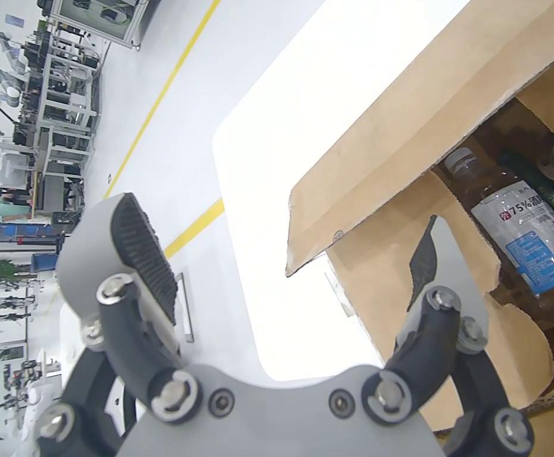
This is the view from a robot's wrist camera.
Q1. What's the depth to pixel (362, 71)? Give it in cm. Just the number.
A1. 42.0

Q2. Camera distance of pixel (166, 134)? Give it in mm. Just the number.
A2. 2440

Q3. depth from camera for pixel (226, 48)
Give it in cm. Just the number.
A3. 180.4

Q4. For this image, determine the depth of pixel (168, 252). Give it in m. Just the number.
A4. 2.333

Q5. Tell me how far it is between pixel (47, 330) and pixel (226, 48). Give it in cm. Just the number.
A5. 638.3

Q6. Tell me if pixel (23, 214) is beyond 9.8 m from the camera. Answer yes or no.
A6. no

